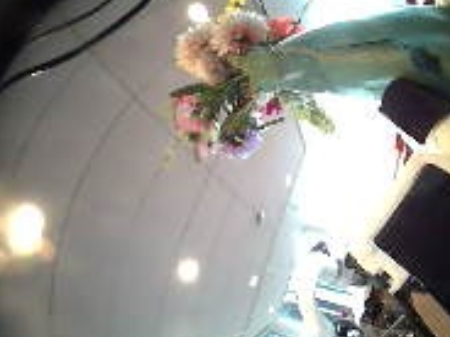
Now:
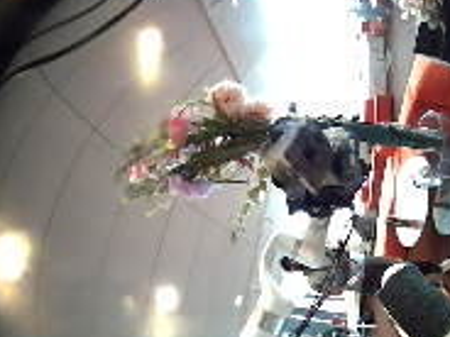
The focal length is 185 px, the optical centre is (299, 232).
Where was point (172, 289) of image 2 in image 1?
[194, 263]
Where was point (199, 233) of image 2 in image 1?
[226, 212]
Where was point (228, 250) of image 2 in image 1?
[251, 231]
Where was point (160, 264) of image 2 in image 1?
[183, 244]
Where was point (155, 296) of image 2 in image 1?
[177, 270]
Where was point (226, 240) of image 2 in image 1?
[250, 221]
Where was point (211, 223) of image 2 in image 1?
[238, 203]
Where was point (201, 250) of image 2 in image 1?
[226, 229]
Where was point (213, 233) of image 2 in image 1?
[239, 213]
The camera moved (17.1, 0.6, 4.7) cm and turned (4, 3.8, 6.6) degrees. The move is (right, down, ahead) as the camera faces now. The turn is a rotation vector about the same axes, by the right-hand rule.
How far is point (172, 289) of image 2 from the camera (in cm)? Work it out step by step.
In image 1: (194, 263)
Lens distortion: too large to triangulate
Depth ~ 181.3 cm
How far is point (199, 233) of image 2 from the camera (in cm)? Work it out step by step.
In image 1: (226, 212)
Lens distortion: too large to triangulate
Depth ~ 226.9 cm
